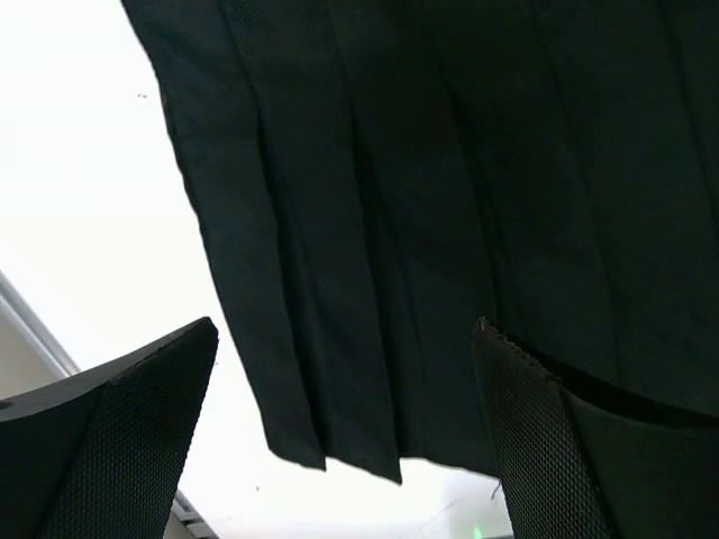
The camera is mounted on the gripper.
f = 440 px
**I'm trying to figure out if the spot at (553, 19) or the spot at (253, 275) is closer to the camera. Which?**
The spot at (553, 19)

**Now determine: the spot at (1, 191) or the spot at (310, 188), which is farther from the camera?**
The spot at (1, 191)

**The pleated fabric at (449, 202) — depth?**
0.217 m

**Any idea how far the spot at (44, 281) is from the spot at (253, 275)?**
0.156 m

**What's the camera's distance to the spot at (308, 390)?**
0.294 m

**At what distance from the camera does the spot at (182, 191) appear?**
0.253 m

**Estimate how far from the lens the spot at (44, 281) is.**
0.290 m

